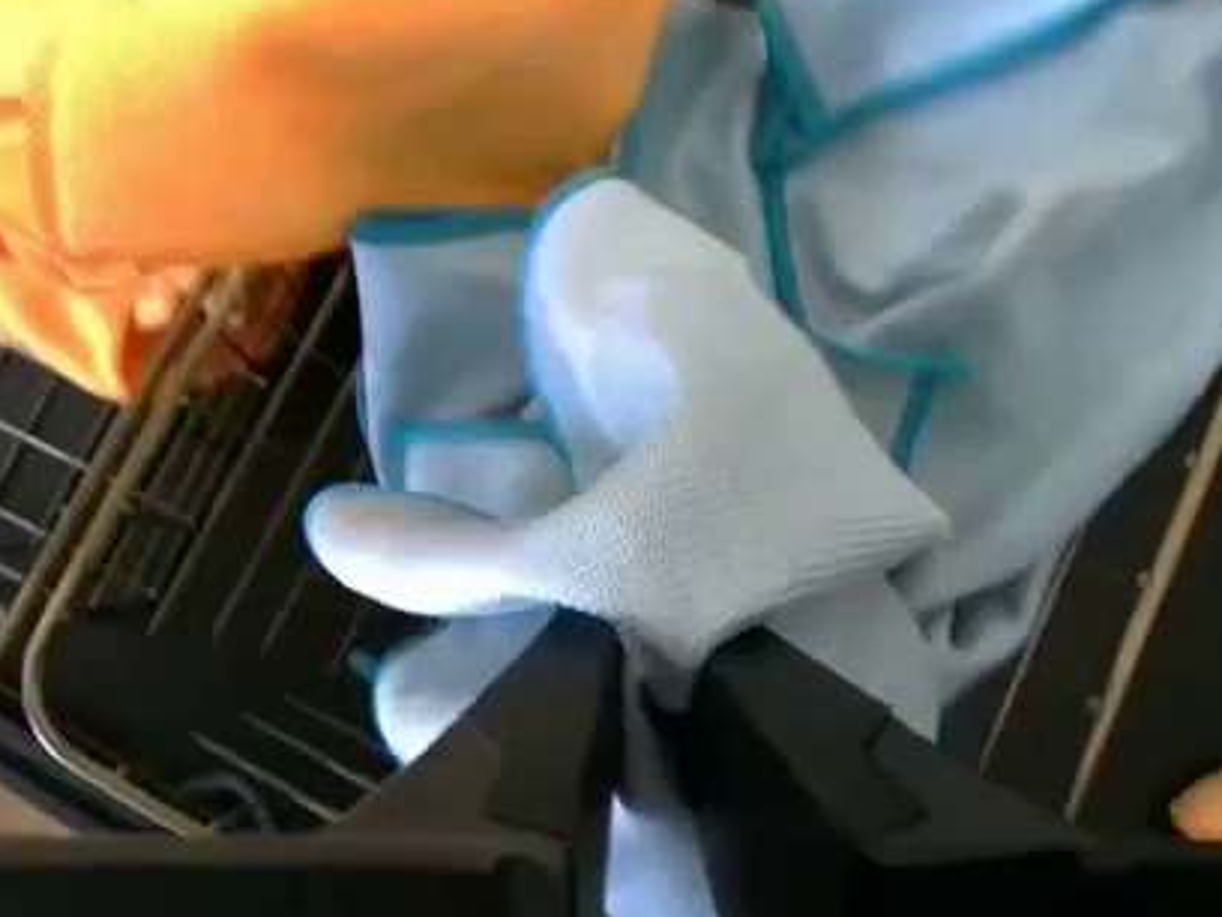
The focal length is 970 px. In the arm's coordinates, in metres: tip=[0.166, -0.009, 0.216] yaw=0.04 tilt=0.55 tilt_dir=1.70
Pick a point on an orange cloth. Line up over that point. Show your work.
Orange cloth: at (151, 91)
Where the gripper would land: (646, 633)
Error right in the image ≈ -0.105 m
Error up in the image ≈ 0.122 m
Image right, in the arm's axes = (cos(yaw), sin(yaw)) = (cos(0.04), sin(0.04)) = (0.999, 0.040)
Image up, in the arm's axes = (-sin(yaw), cos(yaw)) = (-0.040, 0.999)
Move = error right × image right + error up × image up = -0.105 × (0.999, 0.040) + 0.122 × (-0.040, 0.999) = (-0.110, 0.118) m
Goal = tip + move = (0.166, -0.009) + (-0.110, 0.118) = (0.056, 0.109) m
Length of the move = √((-0.110)² + 0.118²) = 0.161 m
Lined up before moving (within 0.02 m)? 0.161 ≥ 0.02, so no
